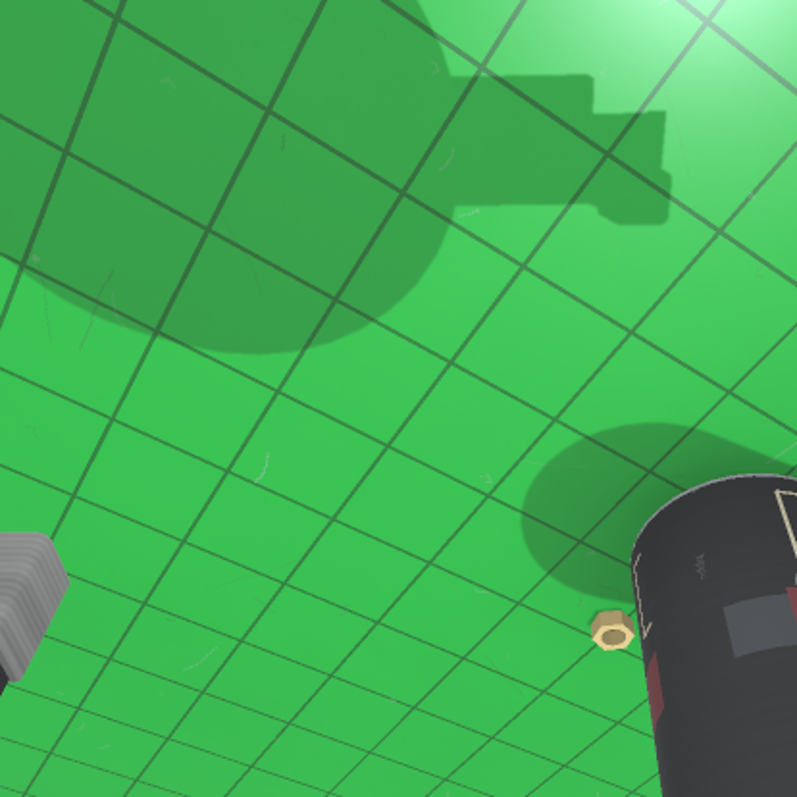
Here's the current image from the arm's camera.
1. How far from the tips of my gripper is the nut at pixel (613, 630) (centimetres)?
~14 cm.
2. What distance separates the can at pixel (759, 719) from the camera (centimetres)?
~16 cm.
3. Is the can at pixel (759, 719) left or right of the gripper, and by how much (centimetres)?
Right 5 cm.
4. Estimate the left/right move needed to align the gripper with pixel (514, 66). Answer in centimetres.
Right 1 cm.
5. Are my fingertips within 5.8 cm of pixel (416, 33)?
No.
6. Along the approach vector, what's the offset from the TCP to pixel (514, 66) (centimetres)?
~8 cm.
